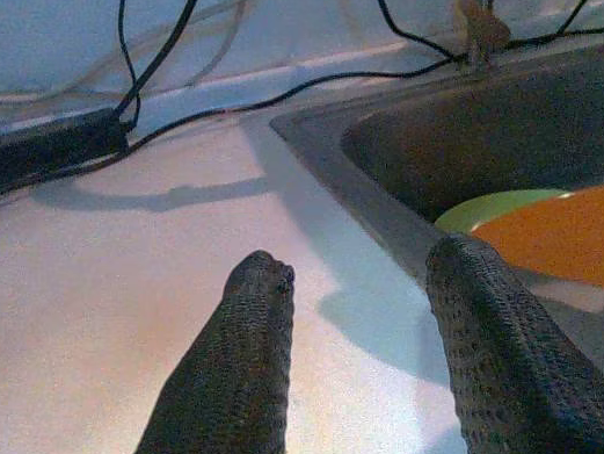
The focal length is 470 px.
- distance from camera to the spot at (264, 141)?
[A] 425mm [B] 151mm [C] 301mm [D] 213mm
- [A] 425mm
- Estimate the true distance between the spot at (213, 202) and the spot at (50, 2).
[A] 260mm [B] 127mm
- [A] 260mm
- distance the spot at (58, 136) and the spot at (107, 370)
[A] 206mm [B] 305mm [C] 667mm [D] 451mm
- [B] 305mm
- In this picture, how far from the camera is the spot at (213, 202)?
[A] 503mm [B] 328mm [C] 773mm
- [B] 328mm
